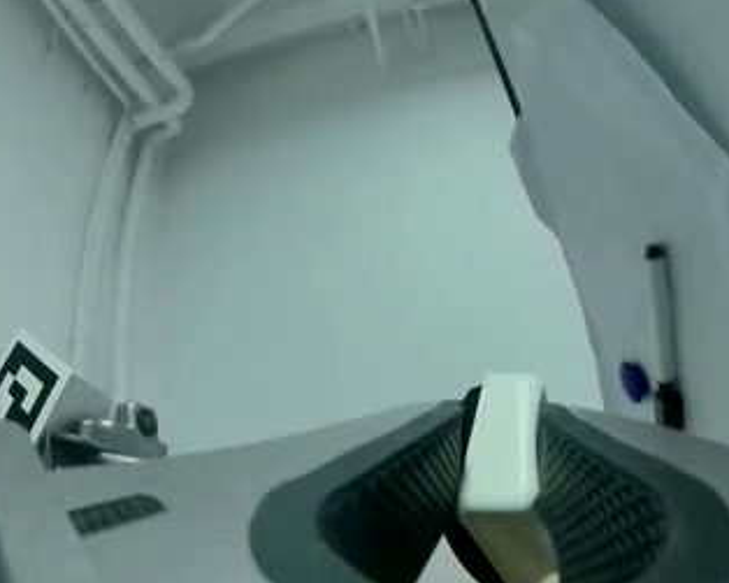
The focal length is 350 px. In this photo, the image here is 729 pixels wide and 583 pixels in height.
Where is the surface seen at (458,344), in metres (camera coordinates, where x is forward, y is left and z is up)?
(1.398, -0.367, -0.223)

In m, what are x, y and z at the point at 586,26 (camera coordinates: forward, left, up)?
(0.107, -0.091, 0.119)

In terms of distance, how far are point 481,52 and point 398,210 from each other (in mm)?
1181

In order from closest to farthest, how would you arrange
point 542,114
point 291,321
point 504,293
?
point 542,114
point 504,293
point 291,321

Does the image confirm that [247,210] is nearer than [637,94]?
No

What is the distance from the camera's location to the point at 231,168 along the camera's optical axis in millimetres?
1991

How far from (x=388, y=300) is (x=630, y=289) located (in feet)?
4.480

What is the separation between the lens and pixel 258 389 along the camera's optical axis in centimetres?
159.3

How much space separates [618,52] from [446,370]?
1.377 m

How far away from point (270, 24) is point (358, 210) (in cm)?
143.8

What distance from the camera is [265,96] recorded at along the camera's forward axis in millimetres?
2096

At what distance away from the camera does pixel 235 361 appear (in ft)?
5.435

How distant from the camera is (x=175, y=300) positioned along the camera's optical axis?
1.840 metres

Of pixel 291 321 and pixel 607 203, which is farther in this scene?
pixel 291 321

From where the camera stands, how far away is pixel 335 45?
6.851 feet

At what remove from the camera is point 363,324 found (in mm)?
1533

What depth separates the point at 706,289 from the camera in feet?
0.307

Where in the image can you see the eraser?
(502, 442)
